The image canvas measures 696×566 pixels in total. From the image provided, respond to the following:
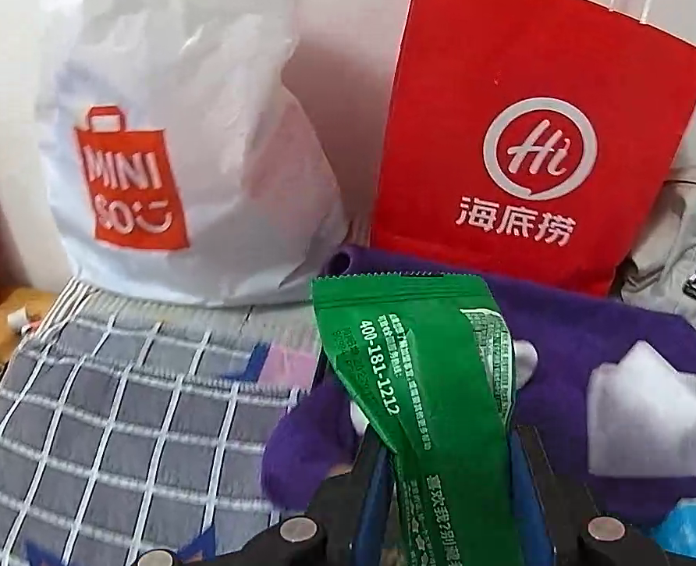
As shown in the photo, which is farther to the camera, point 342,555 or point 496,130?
point 496,130

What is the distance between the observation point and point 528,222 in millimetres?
362

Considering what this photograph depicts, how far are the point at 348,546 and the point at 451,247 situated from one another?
340 mm

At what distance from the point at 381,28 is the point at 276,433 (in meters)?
0.335

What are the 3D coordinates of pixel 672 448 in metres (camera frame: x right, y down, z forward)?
(0.233, 0.121, 0.275)

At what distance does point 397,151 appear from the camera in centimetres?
34.8

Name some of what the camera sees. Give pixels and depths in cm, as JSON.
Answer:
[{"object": "red paper bag", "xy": [534, 150], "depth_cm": 32.3}, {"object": "green snack packet", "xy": [435, 446], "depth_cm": 10.9}, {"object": "purple cloth", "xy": [612, 345], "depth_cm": 38.0}, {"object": "checked bed cover", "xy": [130, 400], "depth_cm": 31.1}, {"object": "white Miniso plastic bag", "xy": [177, 119], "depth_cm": 24.9}]

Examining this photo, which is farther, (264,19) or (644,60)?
(644,60)

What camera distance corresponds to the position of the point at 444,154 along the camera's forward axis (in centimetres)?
34.1

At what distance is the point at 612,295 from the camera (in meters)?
0.449

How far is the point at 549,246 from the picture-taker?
373 mm

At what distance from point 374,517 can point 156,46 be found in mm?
248

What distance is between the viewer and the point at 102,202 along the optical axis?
30.0cm

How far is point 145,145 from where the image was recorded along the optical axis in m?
0.259

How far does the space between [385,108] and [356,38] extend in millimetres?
73

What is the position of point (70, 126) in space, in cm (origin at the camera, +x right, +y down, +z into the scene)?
(-19.0, -10.4, 27.1)

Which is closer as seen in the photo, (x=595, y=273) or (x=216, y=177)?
(x=216, y=177)

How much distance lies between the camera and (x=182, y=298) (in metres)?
0.370
